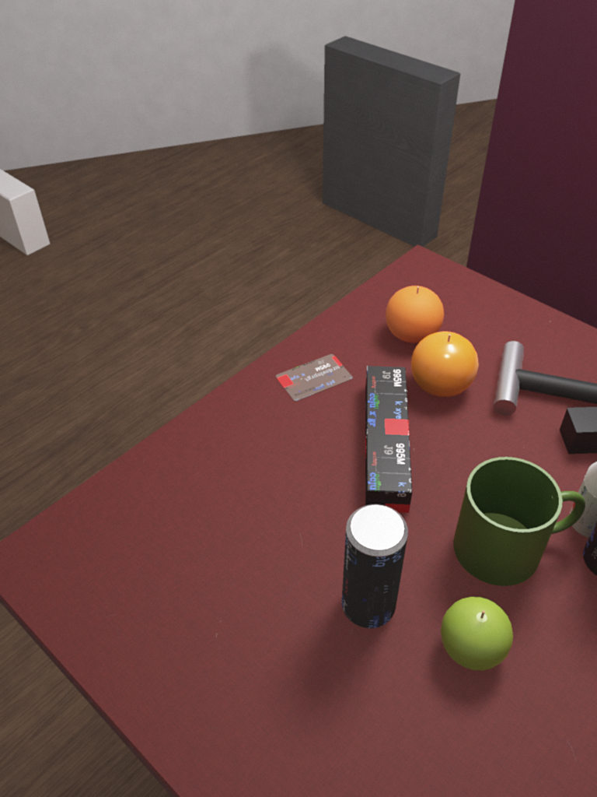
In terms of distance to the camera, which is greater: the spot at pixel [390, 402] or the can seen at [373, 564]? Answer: The spot at pixel [390, 402] is further.
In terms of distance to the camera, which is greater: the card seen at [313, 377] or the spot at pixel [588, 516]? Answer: The card seen at [313, 377] is further.
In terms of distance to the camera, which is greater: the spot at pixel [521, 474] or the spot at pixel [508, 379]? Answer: The spot at pixel [508, 379] is further.
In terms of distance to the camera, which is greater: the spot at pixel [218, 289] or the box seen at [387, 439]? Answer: The spot at pixel [218, 289] is further.
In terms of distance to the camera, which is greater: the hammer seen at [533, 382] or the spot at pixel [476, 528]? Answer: The hammer seen at [533, 382] is further.
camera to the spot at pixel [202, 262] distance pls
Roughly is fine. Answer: That's 251 cm.
